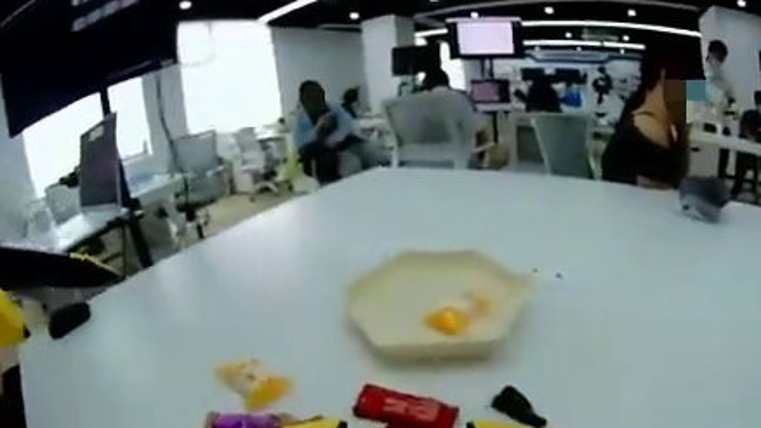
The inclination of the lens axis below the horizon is 18°.
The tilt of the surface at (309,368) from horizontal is 0°.
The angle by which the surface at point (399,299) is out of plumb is 87°.
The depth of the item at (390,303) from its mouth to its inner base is 2.5 cm.
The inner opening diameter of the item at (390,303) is 19.6 cm.
